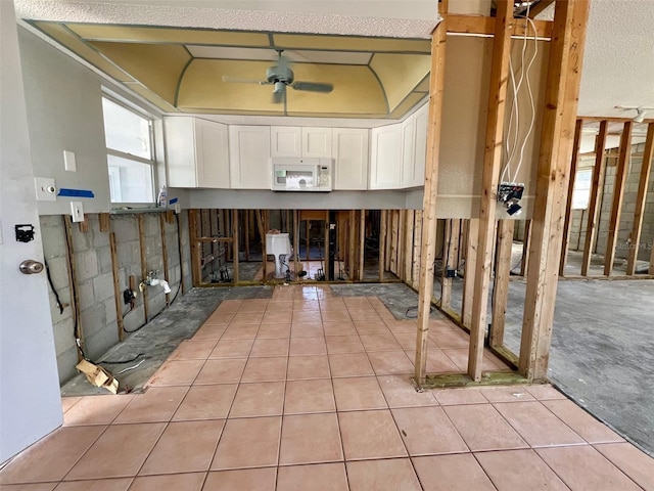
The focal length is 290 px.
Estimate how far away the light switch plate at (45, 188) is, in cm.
197.4
